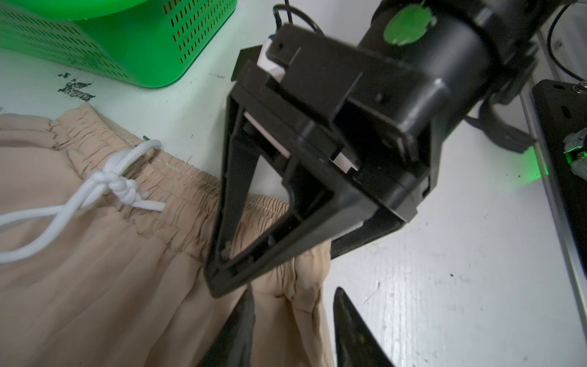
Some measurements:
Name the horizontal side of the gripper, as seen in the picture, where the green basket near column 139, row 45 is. left
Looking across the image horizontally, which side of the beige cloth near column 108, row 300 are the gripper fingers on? right
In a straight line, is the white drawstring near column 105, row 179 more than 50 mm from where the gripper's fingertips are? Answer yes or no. yes
